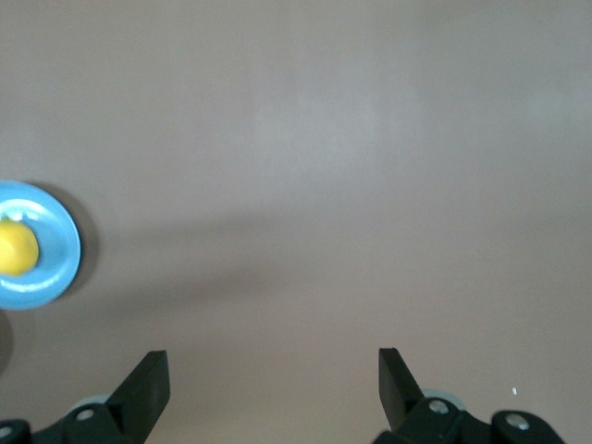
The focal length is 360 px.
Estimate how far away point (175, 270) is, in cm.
59.4
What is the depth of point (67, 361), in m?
0.60
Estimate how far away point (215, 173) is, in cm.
57.9
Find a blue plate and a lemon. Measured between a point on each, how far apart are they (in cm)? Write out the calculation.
Blue plate: at (25, 203), depth: about 55.0 cm
Lemon: at (19, 249), depth: about 51.8 cm
Gap across the image: about 7.1 cm
Depth gap = 55.0 - 51.8 = 3.2 cm
Distance = sqrt(gap across the image^2 + depth gap^2) = sqrt(7.1^2 + 3.2^2) = 7.8 cm
